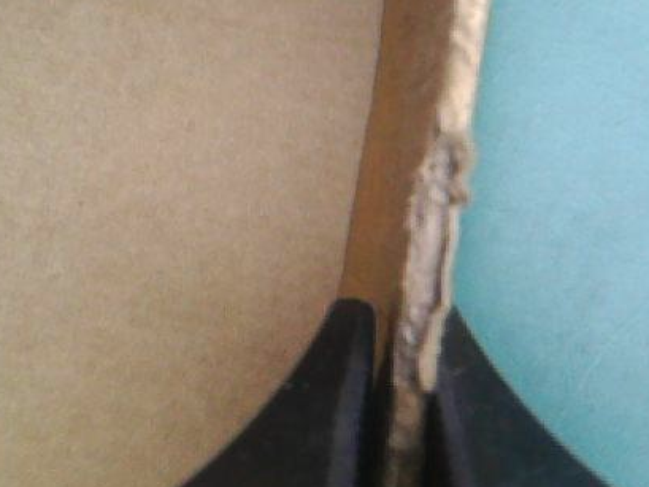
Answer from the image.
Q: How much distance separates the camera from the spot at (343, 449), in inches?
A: Approximately 3.2 inches.
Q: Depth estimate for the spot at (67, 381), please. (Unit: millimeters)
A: Approximately 190 millimeters.
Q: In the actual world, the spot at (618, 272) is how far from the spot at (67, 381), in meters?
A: Approximately 0.133 meters.
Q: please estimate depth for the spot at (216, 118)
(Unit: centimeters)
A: Approximately 18.1 centimeters.
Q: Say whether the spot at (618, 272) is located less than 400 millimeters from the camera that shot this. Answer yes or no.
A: Yes.
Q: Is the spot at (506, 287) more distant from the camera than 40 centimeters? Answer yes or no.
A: No.
